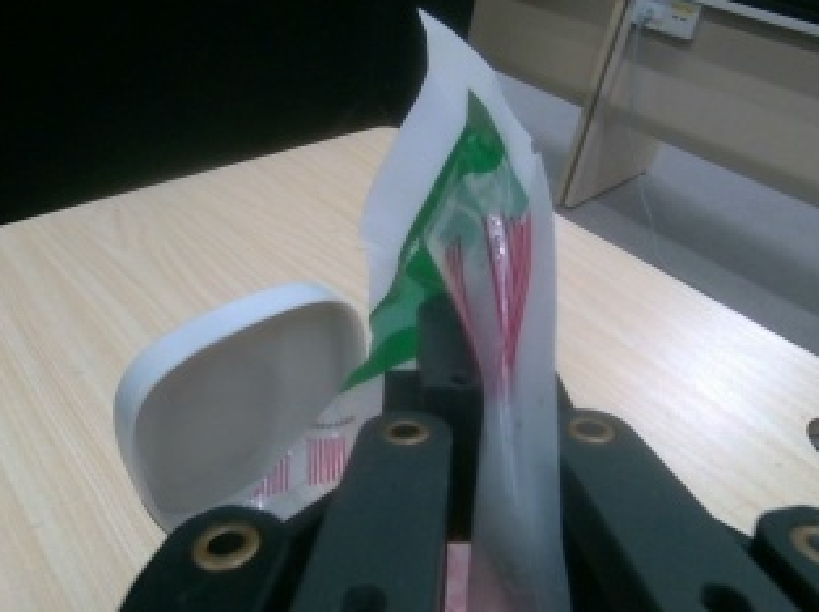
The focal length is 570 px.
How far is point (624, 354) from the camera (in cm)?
42.6
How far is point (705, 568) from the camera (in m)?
0.05
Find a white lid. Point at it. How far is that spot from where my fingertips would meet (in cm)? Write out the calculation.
Where the fingertips would meet: pixel (455, 331), depth ~ 11.2 cm
White lid: pixel (228, 388), depth ~ 15.0 cm
Forward = object depth - fingertip depth = 15.0 - 11.2 = 3.8 cm
Right of the fingertips ~ -5.7 cm
Down from the fingertips ~ 1.7 cm
Distance = sqrt(forward**2 + right**2 + down**2) = sqrt(3.8**2 + (-5.7)**2 + 1.7**2) = 7.1 cm
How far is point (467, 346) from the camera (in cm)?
8.8
